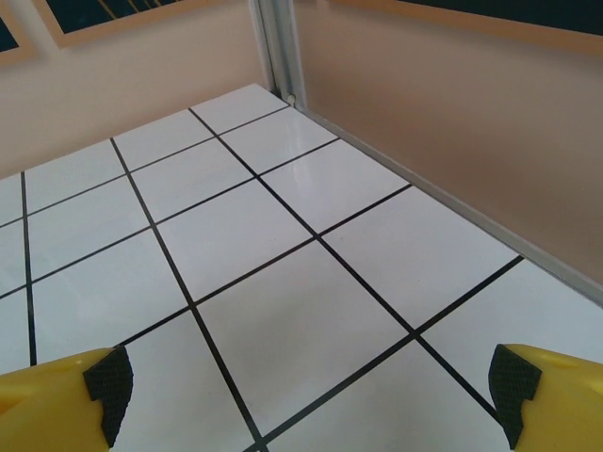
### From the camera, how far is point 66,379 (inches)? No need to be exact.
The depth is 3 in.

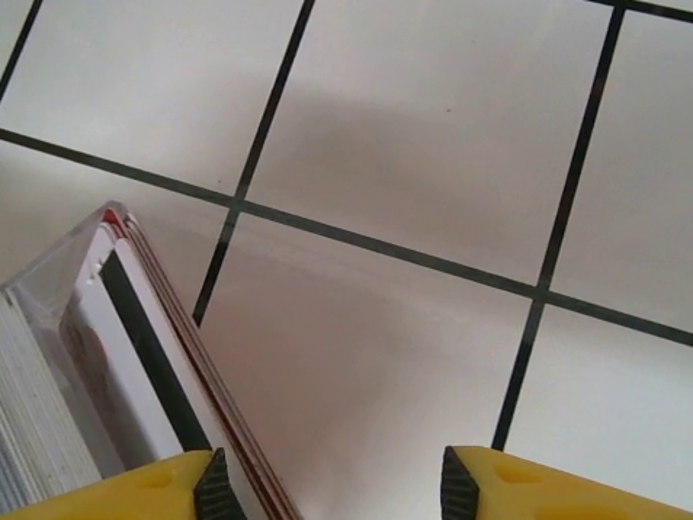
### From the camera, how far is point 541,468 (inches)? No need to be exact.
The depth is 3 in.

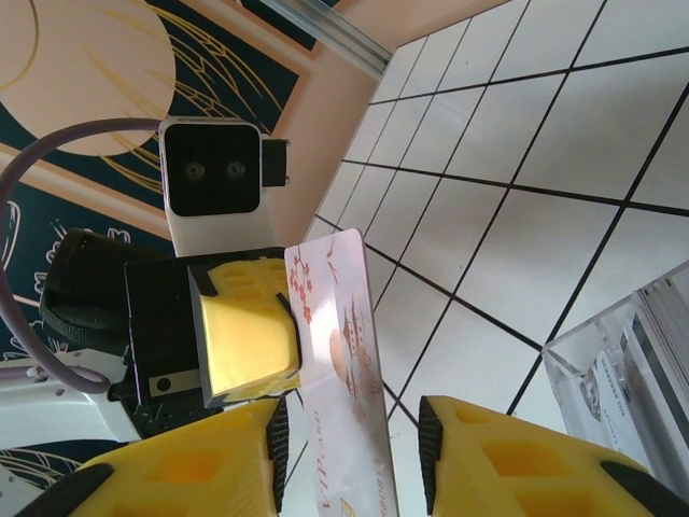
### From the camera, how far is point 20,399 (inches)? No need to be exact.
The depth is 11 in.

